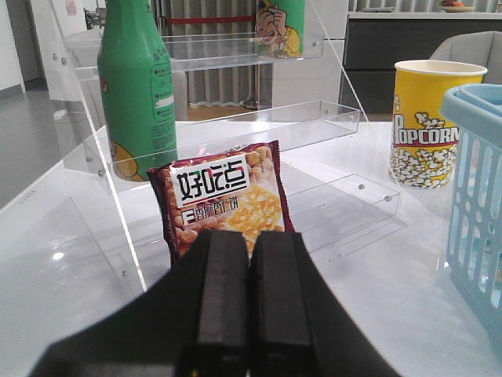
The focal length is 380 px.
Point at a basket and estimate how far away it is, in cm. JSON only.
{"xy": [471, 105], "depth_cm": 30.6}
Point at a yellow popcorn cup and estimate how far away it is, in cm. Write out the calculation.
Position in the image: (424, 137)
Edges: (434, 187), (441, 61)
Size in pixels = √((441 - 434)² + (187 - 61)²) = 126 px
Actual size ≈ 19.4 cm
Depth = focal length · actual size / size in pixels = 380 · 19.4 / 126 = 58.5 cm
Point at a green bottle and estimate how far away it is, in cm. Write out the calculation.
Position in the image: (133, 56)
Edges: (101, 93), (172, 85)
Size in pixels = √((172 - 101)² + (93 - 85)²) = 71 px
Actual size ≈ 6.4 cm
Depth = focal length · actual size / size in pixels = 380 · 6.4 / 71 = 34.3 cm
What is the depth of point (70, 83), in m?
0.40
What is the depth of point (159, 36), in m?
0.35
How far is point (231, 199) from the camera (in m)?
0.37
